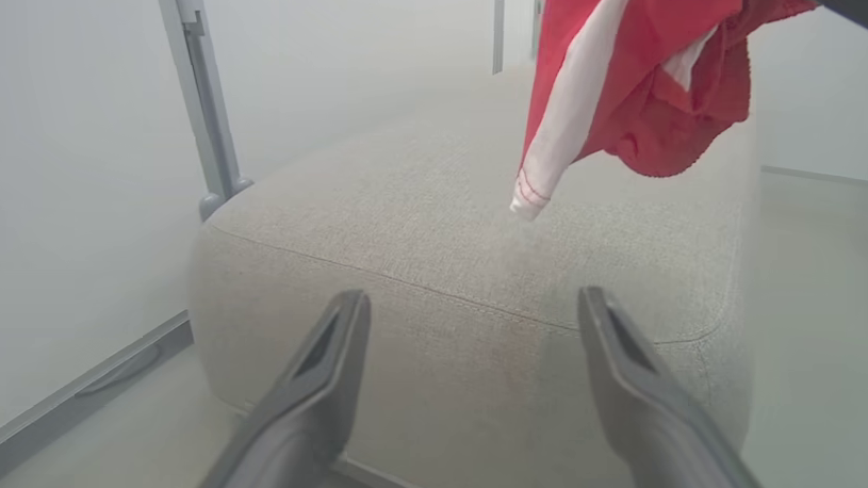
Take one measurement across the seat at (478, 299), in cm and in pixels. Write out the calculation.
Actual span ~ 51.1 cm
Endpoints: (200, 228), (753, 370)
Span in pixels = sqrt((753 - 200)**2 + (370 - 228)**2) = 571 px
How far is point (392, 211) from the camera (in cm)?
47.3
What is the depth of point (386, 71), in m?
1.15
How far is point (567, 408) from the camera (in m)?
0.36
